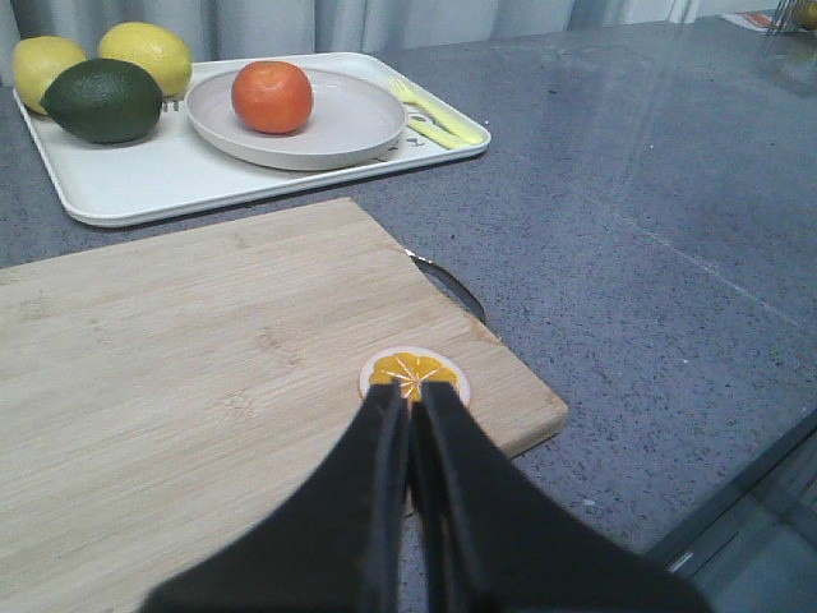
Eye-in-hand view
* **3D dist the yellow lemon located at 148,45 to the orange located at 271,92 (centimeters):** 13
* **the orange located at 271,92 aperture needed (centimeters):** 7
* **the wooden cutting board located at 180,367-the plate located at 355,121 closer to camera:** wooden cutting board
* **direct distance the tray located at 166,175–the wooden cutting board located at 180,367 (centimeters):** 23
